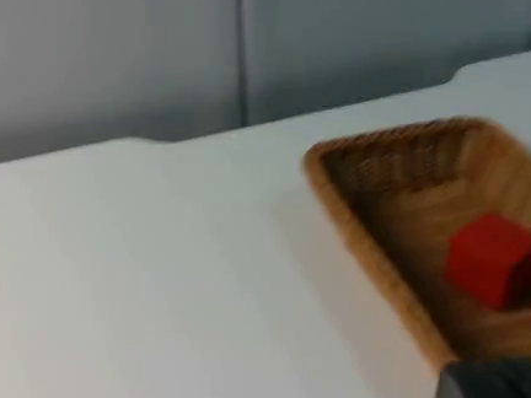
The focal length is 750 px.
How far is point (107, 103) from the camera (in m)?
0.852
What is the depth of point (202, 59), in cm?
84.8
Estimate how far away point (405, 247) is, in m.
0.661
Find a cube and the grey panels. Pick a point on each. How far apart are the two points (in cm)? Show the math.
Cube: pixel (489, 261), depth ≈ 57.9 cm
Grey panels: pixel (33, 25), depth ≈ 77.4 cm
Offset in the image plane ≈ 45.3 cm
Depth offset = 77.4 − 57.9 = 19.5 cm
Straight-line distance = √(offset in the image plane² + depth offset²) = √(45.3² + 19.5²) = 49.3 cm
